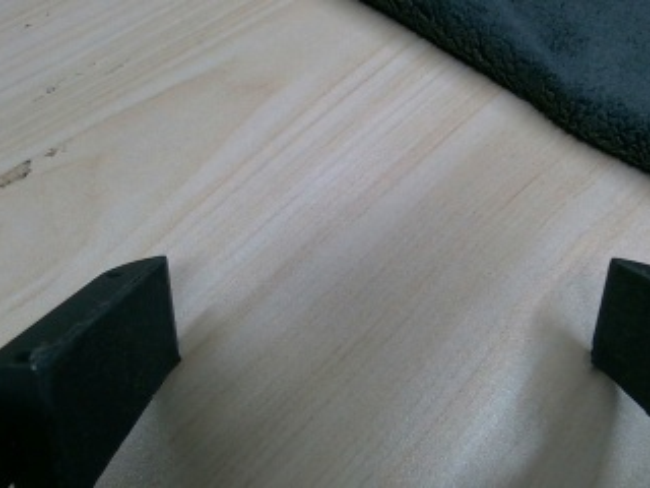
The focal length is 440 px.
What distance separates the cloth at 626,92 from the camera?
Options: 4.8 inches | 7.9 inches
4.8 inches

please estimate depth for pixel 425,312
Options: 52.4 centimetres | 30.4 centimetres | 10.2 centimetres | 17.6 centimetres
10.2 centimetres

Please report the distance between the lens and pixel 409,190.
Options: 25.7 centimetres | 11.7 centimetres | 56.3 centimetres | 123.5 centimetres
11.7 centimetres

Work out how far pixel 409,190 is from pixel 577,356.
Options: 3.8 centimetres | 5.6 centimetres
5.6 centimetres

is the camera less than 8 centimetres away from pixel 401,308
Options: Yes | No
No

